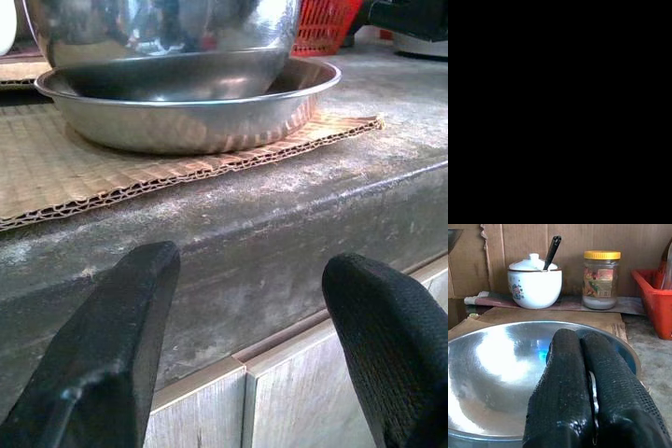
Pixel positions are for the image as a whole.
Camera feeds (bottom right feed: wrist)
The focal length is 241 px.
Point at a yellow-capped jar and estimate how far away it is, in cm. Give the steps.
Pixel: (600, 279)
Edges: (600, 309), (602, 250)
Apparent span = √((602 − 600)² + (309 − 250)²) = 59 px
Physical span ≈ 11.5 cm
Distance = focal length × physical span / apparent span = 241 × 11.5 / 59 = 47.0 cm
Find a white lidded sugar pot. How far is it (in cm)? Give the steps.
Pixel: (533, 281)
Edges: (534, 253), (534, 308)
Apparent span = 308 − 253 = 55 px
Physical span ≈ 11.8 cm
Distance = focal length × physical span / apparent span = 241 × 11.8 / 55 = 51.7 cm
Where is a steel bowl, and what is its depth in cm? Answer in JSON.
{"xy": [482, 380], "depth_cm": 19.9}
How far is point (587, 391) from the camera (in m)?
0.06
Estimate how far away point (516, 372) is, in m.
0.22
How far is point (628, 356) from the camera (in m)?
0.17
